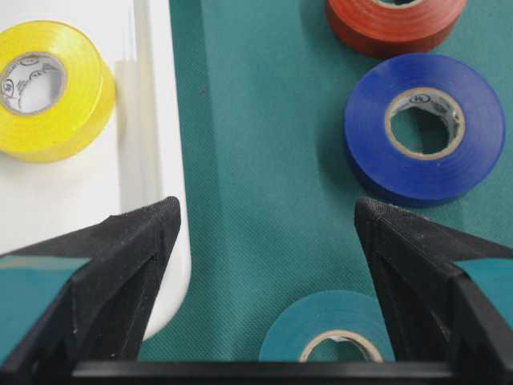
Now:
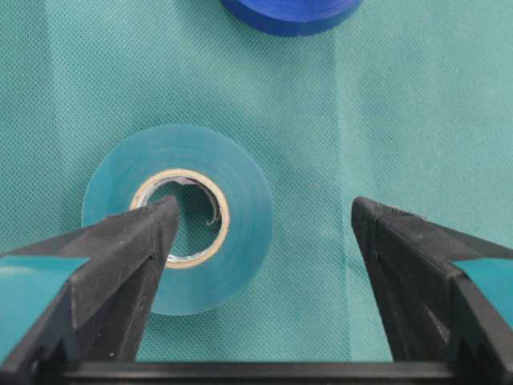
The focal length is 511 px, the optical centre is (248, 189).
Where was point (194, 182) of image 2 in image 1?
[348, 339]
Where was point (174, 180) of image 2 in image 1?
[330, 338]
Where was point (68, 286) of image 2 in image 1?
on the gripper
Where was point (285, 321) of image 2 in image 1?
out of view
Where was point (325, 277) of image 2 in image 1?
out of view
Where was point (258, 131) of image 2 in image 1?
hidden
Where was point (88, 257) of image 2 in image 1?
on the gripper
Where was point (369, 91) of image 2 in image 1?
hidden
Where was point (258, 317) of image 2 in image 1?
out of view
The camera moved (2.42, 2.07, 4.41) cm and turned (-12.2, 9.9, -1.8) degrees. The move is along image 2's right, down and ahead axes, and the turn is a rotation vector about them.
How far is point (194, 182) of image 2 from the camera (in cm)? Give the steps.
Match in image 1: (348, 339)
Lens distortion: small
Corrected for the turn = (348, 339) rotated by (12.2, -9.9, 1.8) degrees = (253, 226)
Shift in x = 253 - 194 = 59 px
Pixels from centre = 253 - 248 = 5 px
Depth = (focal length · move right - pixels from centre · move ahead) / shift = (511 · 2.42 - 5 · 4.41) / 59 = (1236.62 - 22.05) / 59 = 1214.57 / 59 = 20.6 cm
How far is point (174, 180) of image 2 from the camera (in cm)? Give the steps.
Match in image 1: (330, 338)
Lens distortion: small
Corrected for the turn = (330, 338) rotated by (12.2, -9.9, 1.8) degrees = (237, 225)
Shift in x = 237 - 174 = 63 px
Pixels from centre = 237 - 248 = -11 px
Depth = (focal length · move right - pixels from centre · move ahead) / shift = (511 · 2.42 - (-11) · 4.41) / 63 = (1236.62 - (-48.51)) / 63 = 1285.13 / 63 = 20.4 cm
